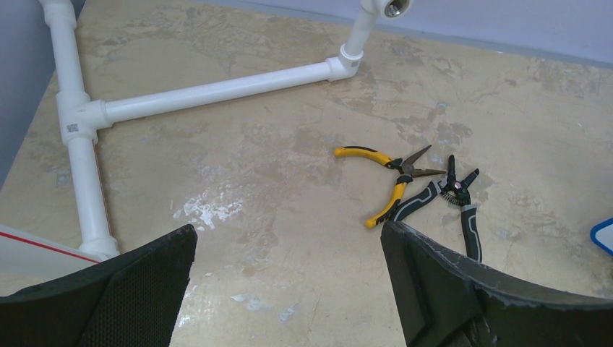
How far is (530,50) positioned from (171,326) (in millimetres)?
743

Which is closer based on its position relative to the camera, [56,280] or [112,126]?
[56,280]

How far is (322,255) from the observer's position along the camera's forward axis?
371 millimetres

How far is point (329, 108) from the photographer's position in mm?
455

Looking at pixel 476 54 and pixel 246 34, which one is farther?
pixel 476 54

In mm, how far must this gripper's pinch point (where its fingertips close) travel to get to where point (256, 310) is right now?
230

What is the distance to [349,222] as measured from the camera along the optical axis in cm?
39.3

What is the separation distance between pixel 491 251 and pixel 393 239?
35.1 cm

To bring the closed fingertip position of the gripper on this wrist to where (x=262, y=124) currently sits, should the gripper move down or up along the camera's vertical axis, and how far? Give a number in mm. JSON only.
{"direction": "up", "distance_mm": 95}

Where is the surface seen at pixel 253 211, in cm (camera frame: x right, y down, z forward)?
(-7.0, 4.3, 37.7)

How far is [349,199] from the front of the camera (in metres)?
0.404

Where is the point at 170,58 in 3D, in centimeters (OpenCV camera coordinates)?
(-20.2, -17.0, 44.4)

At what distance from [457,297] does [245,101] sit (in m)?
0.405

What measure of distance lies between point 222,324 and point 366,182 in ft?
0.794

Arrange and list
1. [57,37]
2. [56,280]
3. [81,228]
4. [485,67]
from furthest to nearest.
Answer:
[485,67] > [57,37] > [81,228] > [56,280]

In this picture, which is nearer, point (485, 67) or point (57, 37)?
point (57, 37)

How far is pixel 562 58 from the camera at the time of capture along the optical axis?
1.994 ft

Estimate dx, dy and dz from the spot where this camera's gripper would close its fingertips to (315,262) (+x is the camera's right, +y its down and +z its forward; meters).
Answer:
(0.013, 0.077, 0.218)

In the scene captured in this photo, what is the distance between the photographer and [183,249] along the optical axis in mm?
120

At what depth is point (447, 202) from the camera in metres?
0.427

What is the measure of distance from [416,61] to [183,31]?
0.378m

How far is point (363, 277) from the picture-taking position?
14.53 inches

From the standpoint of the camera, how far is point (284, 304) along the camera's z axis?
343 millimetres

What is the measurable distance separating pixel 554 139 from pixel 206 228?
1.824 ft

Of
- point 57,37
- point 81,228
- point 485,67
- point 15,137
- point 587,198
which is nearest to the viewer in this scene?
point 81,228

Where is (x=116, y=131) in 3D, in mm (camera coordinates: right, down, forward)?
(-246, -57, 387)

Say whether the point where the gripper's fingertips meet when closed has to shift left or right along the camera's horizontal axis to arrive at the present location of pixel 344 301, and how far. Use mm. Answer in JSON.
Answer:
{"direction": "right", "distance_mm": 46}
